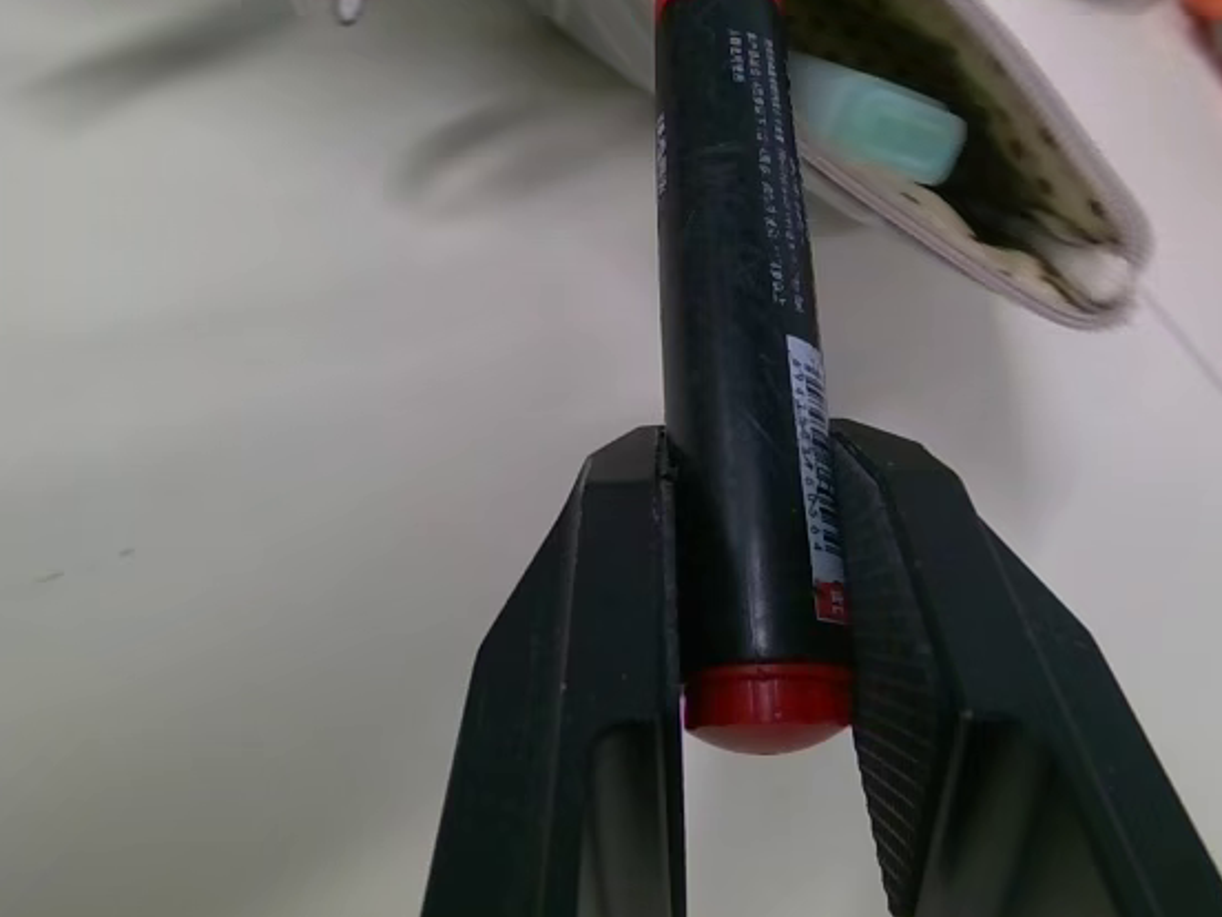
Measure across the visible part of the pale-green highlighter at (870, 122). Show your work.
True size ≈ 1.5 cm
Opposite edges: (857, 163), (884, 81)
Size in the image = √((884 - 857)² + (163 - 81)²) = 86 px
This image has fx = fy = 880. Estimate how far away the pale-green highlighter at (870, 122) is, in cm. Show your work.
Distance from the camera = focal length × true size / size in the image = 880 × 1.5 / 86 = 15.3 cm
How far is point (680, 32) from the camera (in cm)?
11.7
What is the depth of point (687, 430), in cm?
9.2
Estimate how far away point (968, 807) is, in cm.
6.1
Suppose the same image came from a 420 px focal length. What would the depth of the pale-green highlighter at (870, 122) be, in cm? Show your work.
Distance from the camera = focal length × true size / size in the image = 420 × 1.5 / 86 = 7.3 cm
